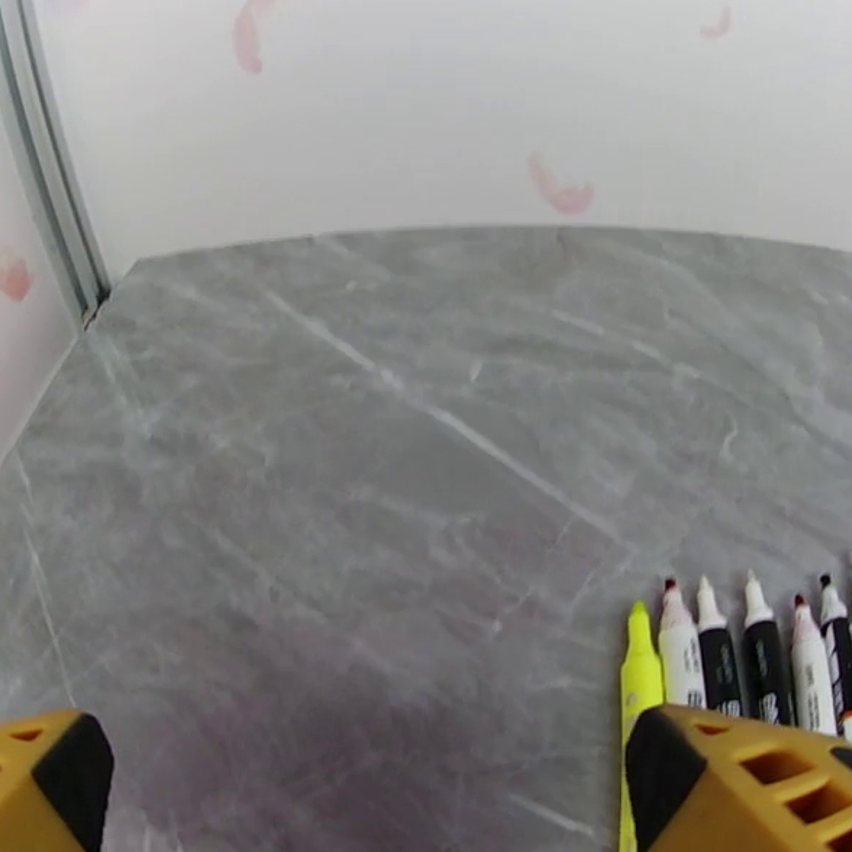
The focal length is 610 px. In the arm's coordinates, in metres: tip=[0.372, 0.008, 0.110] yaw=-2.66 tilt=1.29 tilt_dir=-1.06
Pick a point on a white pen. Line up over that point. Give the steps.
White pen: pixel (678, 646)
Where the gripper would land: (409, 845)
Error right in the image ~ 0.098 m
Error up in the image ~ 0.055 m
Image right, in the arm's axes = (cos(yaw), sin(yaw)) = (cos(-2.66), sin(-2.66)) = (-0.886, -0.463)
Image up, in the arm's axes = (-sin(yaw), cos(yaw)) = (0.463, -0.886)
Move = error right * image right + error up * image up = 0.098 * (-0.886, -0.463) + 0.055 * (0.463, -0.886) = (-0.061, -0.094) m
Goal = tip + move = (0.372, 0.008) + (-0.061, -0.094) = (0.311, -0.086) m
Length of the move = sqrt((-0.061)**2 + (-0.094)**2) = 0.112 m
Lined up already (within 0.02 m)? 0.112 >= 0.02, so no
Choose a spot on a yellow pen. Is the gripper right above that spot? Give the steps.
Yellow pen: pixel (642, 680)
Where the gripper would land: (409, 845)
Error right in the image ~ 0.082 m
Error up in the image ~ 0.045 m
Image right, in the arm's axes = (cos(yaw), sin(yaw)) = (cos(-2.66), sin(-2.66)) = (-0.886, -0.463)
Image up, in the arm's axes = (-sin(yaw), cos(yaw)) = (0.463, -0.886)
Move = error right * image right + error up * image up = 0.082 * (-0.886, -0.463) + 0.045 * (0.463, -0.886) = (-0.052, -0.078) m
Goal = tip + move = (0.372, 0.008) + (-0.052, -0.078) = (0.320, -0.070) m
Length of the move = sqrt((-0.052)**2 + (-0.078)**2) = 0.094 m
Lined up (within 0.02 m)? 0.094 >= 0.02, so no
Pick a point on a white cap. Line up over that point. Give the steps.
White cap: pixel (710, 619)
Where the gripper would land: (409, 845)
Error right in the image ~ 0.116 m
Error up in the image ~ 0.065 m
Image right, in the arm's axes = (cos(yaw), sin(yaw)) = (cos(-2.66), sin(-2.66)) = (-0.886, -0.463)
Image up, in the arm's axes = (-sin(yaw), cos(yaw)) = (0.463, -0.886)
Move = error right * image right + error up * image up = 0.116 * (-0.886, -0.463) + 0.065 * (0.463, -0.886) = (-0.073, -0.111) m
Goal = tip + move = (0.372, 0.008) + (-0.073, -0.111) = (0.299, -0.103) m
Length of the move = sqrt((-0.073)**2 + (-0.111)**2) = 0.133 m
Lined up already (within 0.02 m)? 0.133 >= 0.02, so no
